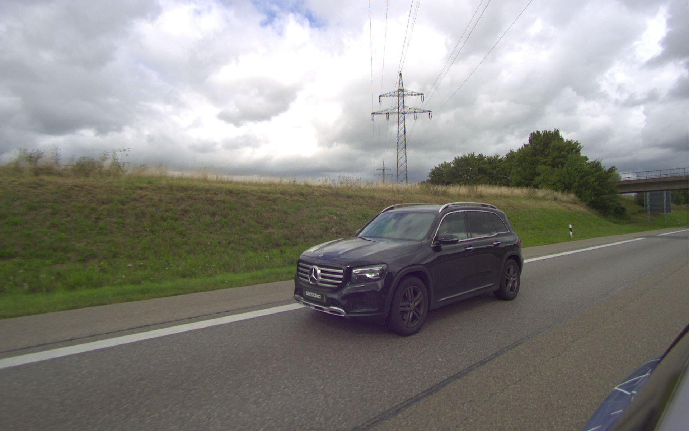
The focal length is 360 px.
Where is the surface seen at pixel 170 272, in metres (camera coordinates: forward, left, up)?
(8.57, 4.08, -1.41)

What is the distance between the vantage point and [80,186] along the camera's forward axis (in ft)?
33.0

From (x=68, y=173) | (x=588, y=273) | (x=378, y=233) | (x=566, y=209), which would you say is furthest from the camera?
(x=566, y=209)

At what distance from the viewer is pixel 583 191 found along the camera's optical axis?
45.6m

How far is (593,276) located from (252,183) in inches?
460

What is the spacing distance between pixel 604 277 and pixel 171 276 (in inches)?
401

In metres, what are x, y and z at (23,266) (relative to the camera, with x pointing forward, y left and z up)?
(7.44, 6.61, -1.11)

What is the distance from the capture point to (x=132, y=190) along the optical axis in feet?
35.1

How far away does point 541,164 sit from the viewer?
49746mm

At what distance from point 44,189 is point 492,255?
1095 centimetres

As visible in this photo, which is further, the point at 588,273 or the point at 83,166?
the point at 83,166

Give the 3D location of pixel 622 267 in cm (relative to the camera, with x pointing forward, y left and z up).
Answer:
(991, -786, -151)

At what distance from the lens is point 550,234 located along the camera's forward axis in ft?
78.4

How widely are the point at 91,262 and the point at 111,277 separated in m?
0.96

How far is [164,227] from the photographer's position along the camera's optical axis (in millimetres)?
10250

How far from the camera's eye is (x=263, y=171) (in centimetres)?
1546

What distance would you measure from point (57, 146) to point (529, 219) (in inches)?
1080

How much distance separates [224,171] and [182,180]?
2.55m

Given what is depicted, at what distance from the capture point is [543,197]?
3432 centimetres

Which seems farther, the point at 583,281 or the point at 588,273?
the point at 588,273

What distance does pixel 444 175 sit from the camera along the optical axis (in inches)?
2795

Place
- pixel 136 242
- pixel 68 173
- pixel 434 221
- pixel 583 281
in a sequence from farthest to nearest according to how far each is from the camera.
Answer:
pixel 68 173 > pixel 136 242 > pixel 583 281 > pixel 434 221
